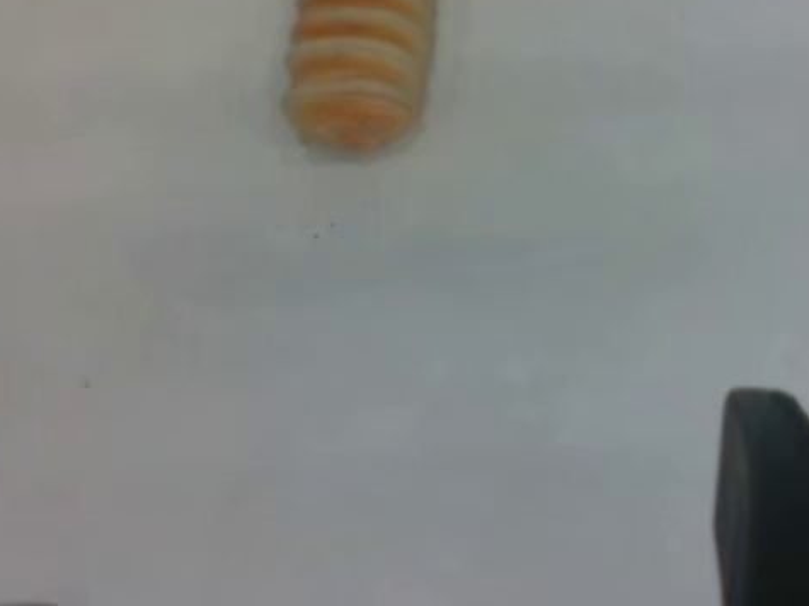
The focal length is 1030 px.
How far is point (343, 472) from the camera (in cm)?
41.5
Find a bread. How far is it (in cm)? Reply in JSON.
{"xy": [367, 5], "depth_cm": 46.9}
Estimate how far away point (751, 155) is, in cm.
48.1
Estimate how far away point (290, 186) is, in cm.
47.2
